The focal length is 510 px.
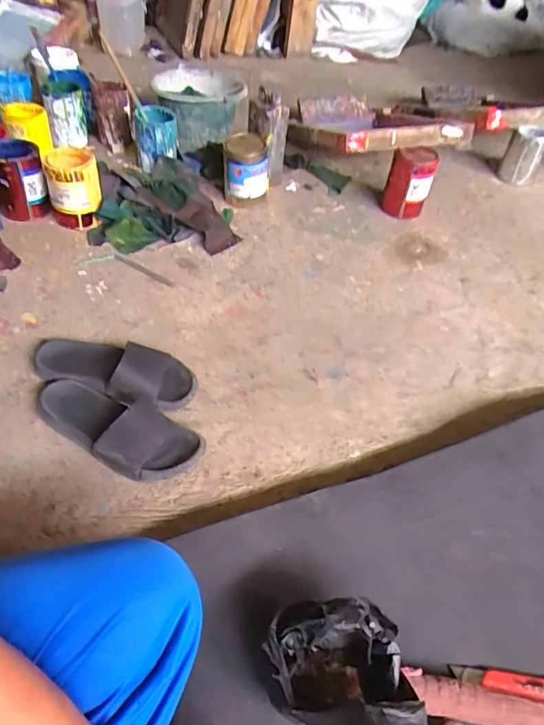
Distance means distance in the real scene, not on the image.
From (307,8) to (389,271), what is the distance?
1.238 m

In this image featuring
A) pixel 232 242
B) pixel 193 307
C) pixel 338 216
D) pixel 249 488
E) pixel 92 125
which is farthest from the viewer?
pixel 92 125

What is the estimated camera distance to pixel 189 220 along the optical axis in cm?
122.7

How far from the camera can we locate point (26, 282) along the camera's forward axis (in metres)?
1.048

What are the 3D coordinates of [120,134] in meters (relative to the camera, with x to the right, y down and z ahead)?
(-0.407, -0.590, 1.444)

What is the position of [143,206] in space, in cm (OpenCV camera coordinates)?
(-29.5, -34.3, 121.3)

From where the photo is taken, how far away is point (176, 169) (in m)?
1.394

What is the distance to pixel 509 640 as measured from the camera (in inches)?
24.15

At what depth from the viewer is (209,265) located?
118.3 centimetres

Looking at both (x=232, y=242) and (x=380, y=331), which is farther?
(x=232, y=242)

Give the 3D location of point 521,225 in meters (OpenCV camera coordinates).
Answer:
(0.609, -0.323, 1.345)

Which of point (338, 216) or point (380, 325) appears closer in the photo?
point (380, 325)

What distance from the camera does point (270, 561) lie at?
65.3 cm

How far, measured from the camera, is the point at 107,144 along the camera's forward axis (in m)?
1.466

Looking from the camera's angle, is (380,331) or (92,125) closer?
(380,331)

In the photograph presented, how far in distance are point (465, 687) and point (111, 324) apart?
80.7cm

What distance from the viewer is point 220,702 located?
0.528 meters

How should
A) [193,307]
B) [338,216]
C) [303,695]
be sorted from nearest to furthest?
[303,695] → [193,307] → [338,216]

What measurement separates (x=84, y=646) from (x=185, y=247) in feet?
3.042

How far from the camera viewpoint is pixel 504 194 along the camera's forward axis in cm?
145.3

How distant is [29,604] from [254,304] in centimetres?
76.8

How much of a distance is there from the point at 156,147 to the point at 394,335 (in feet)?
2.558

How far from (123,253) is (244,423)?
1.775 ft
